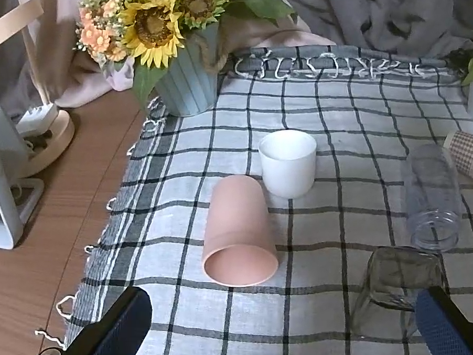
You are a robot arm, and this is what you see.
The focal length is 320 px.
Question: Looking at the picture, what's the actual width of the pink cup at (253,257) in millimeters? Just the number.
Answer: 65

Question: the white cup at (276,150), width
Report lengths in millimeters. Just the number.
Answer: 63

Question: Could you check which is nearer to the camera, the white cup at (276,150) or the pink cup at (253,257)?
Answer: pink cup

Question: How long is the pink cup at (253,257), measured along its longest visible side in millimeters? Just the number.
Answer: 122

